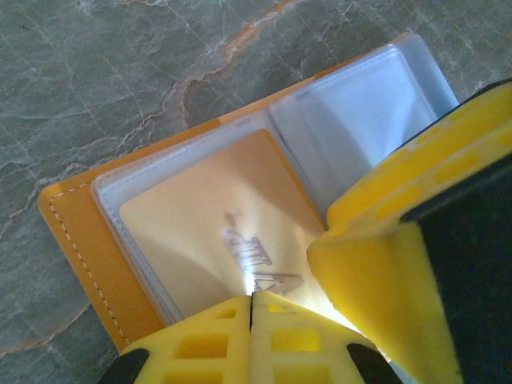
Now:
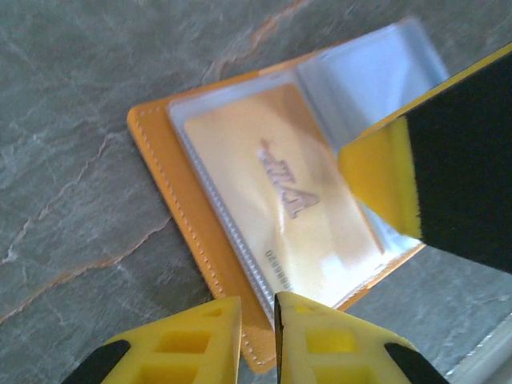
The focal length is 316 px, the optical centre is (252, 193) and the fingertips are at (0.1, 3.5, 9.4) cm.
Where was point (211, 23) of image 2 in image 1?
[175, 34]
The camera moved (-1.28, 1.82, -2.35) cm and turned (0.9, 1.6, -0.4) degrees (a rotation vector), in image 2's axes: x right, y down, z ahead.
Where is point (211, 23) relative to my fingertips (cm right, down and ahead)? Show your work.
In image 1: (175, 34)
Lens distortion: small
With the camera's turn undone = (175, 34) rotated by (-0.9, -1.6, 0.4) degrees = (167, 39)
Disparity in x = 167 - 211 = -44 px
Pixels from centre = 167 - 252 = -85 px
Depth = (focal length * move right - pixels from centre * move ahead) / disparity = (316 * (-1.28) - (-85) * (-2.35)) / (-44) = (-404.48 - 199.75) / (-44) = -604.23 / (-44) = 13.7 cm
Right of the camera = (x - centre x) * depth / focal length = (211 - 252) * 13.7 / 316 = -1.8 cm
Down from the camera = (y - centre y) * depth / focal length = (23 - 193) * 13.7 / 316 = -7.4 cm
Offset = (right, down, depth) - fingertips = (-1.8, -7.4, 13.7) - (0.1, 3.5, 9.4) = (-1.9, -10.9, 4.3) cm
Between the fingers? no
